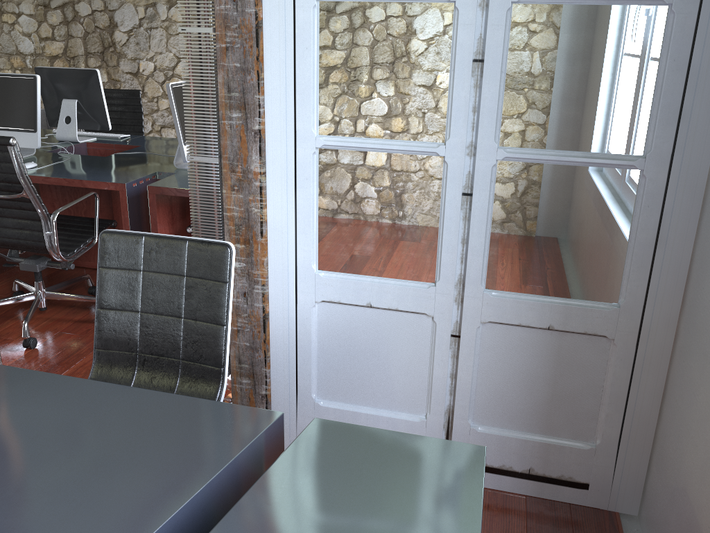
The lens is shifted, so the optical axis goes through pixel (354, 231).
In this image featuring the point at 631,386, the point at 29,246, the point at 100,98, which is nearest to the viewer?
the point at 631,386

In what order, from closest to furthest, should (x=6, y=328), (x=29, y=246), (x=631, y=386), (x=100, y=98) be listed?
(x=631, y=386)
(x=29, y=246)
(x=6, y=328)
(x=100, y=98)

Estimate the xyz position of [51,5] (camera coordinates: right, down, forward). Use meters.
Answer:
(-2.57, -1.91, 5.20)

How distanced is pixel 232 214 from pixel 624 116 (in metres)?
1.23

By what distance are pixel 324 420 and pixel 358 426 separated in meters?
0.08

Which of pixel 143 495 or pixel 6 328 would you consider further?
pixel 6 328

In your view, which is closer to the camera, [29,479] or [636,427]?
[29,479]

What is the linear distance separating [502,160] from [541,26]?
38cm

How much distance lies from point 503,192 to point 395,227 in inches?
13.7

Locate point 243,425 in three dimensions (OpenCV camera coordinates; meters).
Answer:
(-0.25, 0.43, 1.36)

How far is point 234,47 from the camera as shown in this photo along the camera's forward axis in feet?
6.12

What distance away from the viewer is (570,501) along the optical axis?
6.77 feet

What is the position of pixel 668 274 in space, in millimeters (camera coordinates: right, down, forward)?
(903, 122, 1768)

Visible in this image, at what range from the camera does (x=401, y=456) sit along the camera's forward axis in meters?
1.27

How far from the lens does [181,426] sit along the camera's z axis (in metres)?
1.35

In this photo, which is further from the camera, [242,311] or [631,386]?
[242,311]

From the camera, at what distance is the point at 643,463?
1961mm

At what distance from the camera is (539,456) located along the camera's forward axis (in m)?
2.04

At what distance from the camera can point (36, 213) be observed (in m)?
2.89

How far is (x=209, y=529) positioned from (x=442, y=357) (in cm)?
100

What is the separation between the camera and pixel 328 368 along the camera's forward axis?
215cm

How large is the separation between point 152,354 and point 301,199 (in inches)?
25.6

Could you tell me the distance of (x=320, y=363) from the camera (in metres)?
2.16
